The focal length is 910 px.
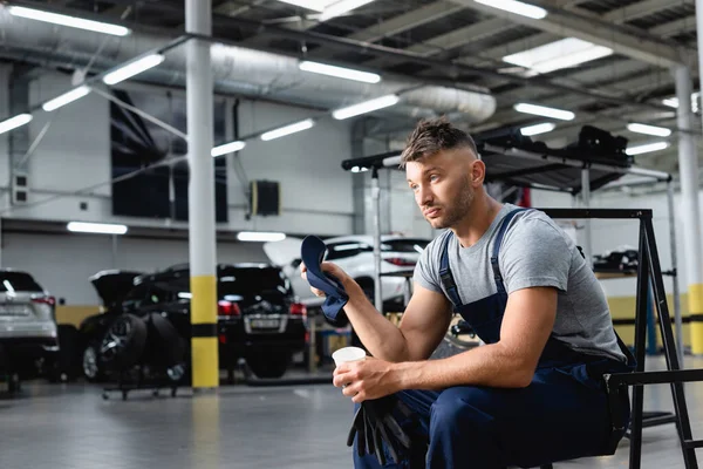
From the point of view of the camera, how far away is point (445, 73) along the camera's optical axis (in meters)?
19.5

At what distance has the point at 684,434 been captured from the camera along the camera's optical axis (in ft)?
9.26

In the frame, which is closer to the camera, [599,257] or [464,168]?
[464,168]

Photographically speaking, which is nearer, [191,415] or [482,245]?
[482,245]

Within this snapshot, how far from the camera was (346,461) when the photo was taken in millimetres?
4984

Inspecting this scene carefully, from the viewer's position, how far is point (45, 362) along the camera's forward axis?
11.9m

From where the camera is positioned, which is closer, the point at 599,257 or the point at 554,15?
the point at 599,257

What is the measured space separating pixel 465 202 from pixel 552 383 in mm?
477

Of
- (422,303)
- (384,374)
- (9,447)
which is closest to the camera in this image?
(384,374)

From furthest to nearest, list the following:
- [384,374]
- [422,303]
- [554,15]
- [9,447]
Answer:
1. [554,15]
2. [9,447]
3. [422,303]
4. [384,374]

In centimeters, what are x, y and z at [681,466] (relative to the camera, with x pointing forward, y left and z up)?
(449, -162, -114)

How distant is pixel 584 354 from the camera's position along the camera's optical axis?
223cm

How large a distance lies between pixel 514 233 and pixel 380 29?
13747 millimetres

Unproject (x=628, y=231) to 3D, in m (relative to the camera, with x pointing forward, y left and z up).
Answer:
(23.52, -7.14, 0.08)

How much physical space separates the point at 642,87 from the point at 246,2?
10.4 metres

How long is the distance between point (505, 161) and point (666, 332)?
125 inches

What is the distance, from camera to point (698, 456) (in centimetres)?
464

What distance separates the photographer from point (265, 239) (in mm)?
20641

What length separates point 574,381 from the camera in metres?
2.16

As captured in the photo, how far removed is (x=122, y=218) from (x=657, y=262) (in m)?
16.2

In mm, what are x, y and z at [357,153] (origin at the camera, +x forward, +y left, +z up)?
(22328, -158, 1992)

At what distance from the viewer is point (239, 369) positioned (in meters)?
16.7

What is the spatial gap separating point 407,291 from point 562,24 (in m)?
9.77
